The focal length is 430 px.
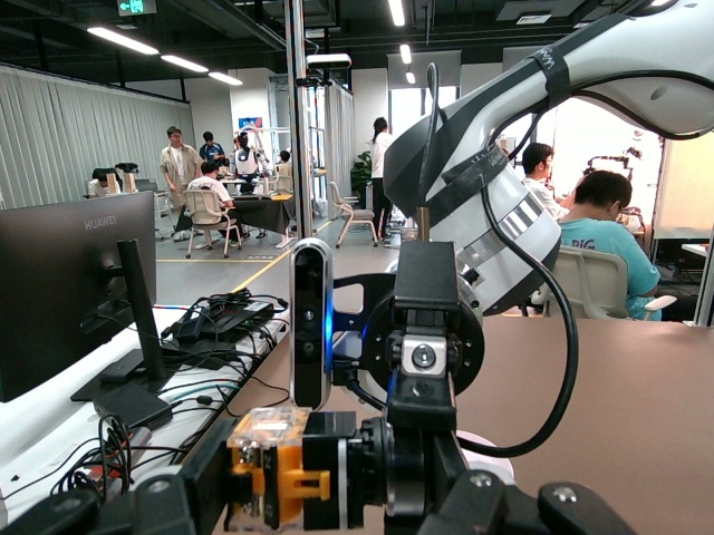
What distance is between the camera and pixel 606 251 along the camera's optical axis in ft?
5.722

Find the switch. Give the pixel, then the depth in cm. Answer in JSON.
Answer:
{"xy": [275, 467], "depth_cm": 13.2}

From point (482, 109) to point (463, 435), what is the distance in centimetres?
61.9

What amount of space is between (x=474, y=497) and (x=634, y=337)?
1350mm

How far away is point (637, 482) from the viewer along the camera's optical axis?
674 millimetres

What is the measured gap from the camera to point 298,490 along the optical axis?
0.430ft

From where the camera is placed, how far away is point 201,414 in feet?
2.847

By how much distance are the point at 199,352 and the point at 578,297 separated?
148.8cm

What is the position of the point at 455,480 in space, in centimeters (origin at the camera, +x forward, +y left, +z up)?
(11.5, -2.5, -5.6)

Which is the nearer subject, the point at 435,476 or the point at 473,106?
the point at 435,476

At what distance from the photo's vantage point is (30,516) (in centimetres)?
9.8

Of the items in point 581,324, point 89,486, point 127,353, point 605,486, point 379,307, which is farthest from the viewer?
point 581,324

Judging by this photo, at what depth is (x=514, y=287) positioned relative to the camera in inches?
13.88

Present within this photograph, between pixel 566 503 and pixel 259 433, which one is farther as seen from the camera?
pixel 259 433

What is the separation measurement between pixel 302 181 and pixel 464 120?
976 mm

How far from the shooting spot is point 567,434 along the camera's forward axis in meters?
0.798

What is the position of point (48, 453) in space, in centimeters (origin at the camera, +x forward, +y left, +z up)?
(75.2, 54.8, -31.8)

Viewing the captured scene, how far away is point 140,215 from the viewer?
103.3 centimetres
